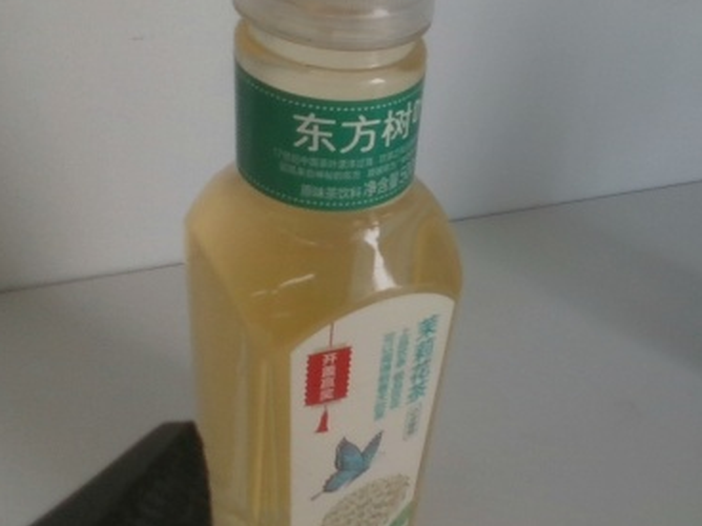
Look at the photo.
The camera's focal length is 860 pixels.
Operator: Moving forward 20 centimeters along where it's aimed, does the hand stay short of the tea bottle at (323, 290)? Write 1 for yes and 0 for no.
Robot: 0
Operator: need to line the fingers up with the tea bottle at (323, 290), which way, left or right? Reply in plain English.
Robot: To grasp the tea bottle at (323, 290), the jaws have to slide left.
